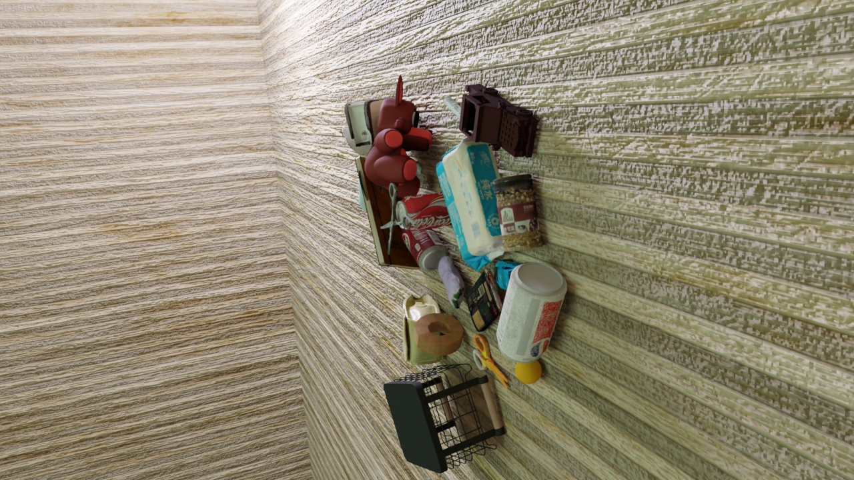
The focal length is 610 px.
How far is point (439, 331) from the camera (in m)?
1.166
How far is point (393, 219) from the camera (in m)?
1.103
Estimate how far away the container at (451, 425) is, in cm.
116.7
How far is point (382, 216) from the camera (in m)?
1.284
